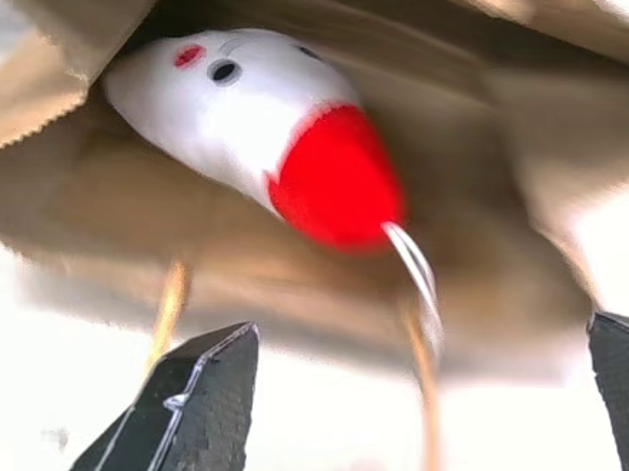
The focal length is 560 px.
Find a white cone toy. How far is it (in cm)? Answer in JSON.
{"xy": [257, 126], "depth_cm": 15.0}
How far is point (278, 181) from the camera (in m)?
0.149
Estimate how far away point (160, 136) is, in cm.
16.4
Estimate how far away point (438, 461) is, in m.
0.162
